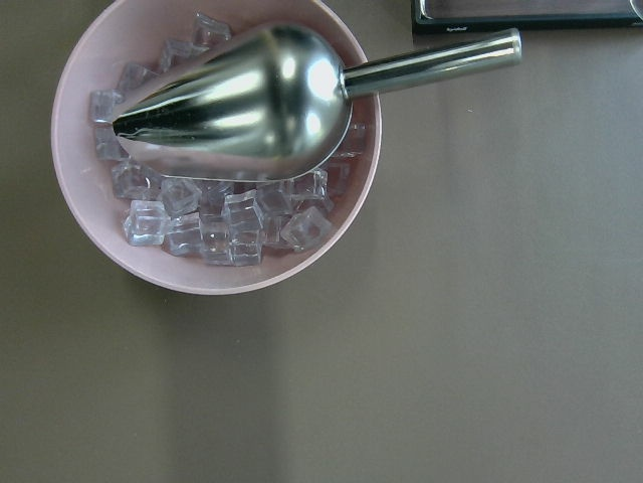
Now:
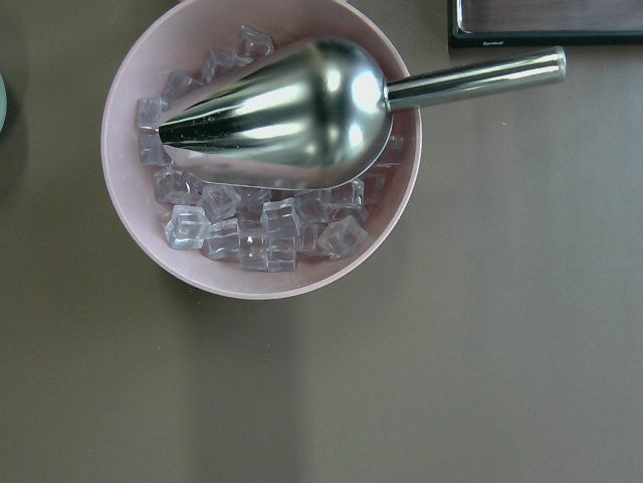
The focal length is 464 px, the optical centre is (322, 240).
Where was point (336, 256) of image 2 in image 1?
[300, 248]
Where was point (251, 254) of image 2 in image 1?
[214, 248]
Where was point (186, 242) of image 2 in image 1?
[146, 238]
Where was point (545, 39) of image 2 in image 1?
[507, 24]
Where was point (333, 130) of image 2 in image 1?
[289, 119]
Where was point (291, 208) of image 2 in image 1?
[253, 201]
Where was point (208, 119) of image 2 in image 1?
[162, 110]
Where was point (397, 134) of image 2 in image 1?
[358, 122]
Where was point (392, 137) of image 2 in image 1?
[353, 125]
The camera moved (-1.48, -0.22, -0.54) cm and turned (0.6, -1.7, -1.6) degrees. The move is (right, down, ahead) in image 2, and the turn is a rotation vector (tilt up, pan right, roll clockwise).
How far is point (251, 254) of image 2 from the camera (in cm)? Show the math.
Same point in image 1: (214, 248)
Lens distortion: small
Without the rotation = (214, 248) rotated by (-0.6, 1.7, 1.6) degrees = (228, 250)
Shift in x = 228 − 251 = -23 px
Pixels from centre = 228 − 322 = -94 px
Depth = (focal length × move right − pixels from centre × move ahead) / shift = (464 × (-1.48) − (-94) × (-0.54)) / (-23) = (-686.72 − 50.76) / (-23) = -737.48 / (-23) = 32.1 cm
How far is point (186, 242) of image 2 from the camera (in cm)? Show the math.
Same point in image 1: (146, 238)
Lens distortion: small
Without the rotation = (146, 238) rotated by (-0.6, 1.7, 1.6) degrees = (162, 238)
Shift in x = 162 − 186 = -24 px
Pixels from centre = 162 − 322 = -160 px
Depth = (focal length × move right − pixels from centre × move ahead) / shift = (464 × (-1.48) − (-160) × (-0.54)) / (-24) = (-686.72 − 86.4) / (-24) = -773.12 / (-24) = 32.2 cm
